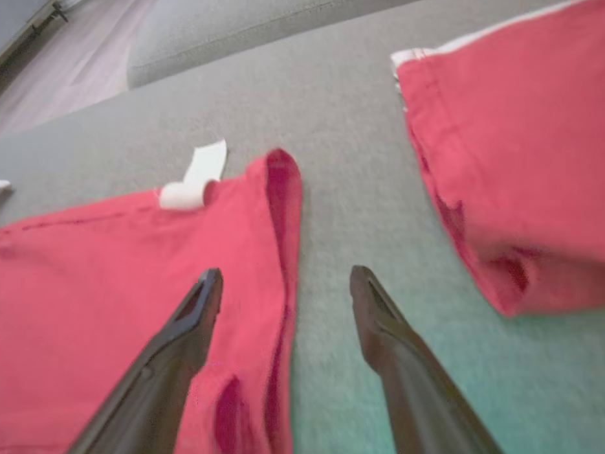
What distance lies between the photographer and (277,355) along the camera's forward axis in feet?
0.398

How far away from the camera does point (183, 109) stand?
0.837 feet

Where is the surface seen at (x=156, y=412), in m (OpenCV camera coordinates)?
(-0.029, 0.037, 0.058)

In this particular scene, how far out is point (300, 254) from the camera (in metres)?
0.148

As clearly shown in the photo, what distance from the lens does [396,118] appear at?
183 mm

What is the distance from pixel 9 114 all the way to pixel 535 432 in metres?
2.287

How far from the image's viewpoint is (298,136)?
0.639 ft

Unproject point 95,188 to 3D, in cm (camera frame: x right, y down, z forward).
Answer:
(-14.8, -2.8, 21.9)

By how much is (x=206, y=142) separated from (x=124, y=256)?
9.3 centimetres

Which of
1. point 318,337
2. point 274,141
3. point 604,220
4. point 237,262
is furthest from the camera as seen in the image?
point 274,141

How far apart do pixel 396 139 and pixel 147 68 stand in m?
0.450

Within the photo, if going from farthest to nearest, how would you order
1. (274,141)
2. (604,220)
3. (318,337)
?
(274,141)
(318,337)
(604,220)

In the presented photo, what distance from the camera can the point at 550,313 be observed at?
112 mm

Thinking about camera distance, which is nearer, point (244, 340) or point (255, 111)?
point (244, 340)

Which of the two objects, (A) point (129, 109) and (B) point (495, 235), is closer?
(B) point (495, 235)

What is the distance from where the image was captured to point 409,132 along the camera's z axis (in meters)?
0.172

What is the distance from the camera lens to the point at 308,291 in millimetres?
137

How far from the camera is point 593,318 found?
108mm

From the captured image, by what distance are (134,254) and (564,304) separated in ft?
0.618

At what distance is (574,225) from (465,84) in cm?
9.4

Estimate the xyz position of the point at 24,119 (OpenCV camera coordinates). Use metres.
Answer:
(-1.352, -0.528, 1.468)

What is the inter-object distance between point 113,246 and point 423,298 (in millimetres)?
163

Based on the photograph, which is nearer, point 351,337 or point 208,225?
point 351,337
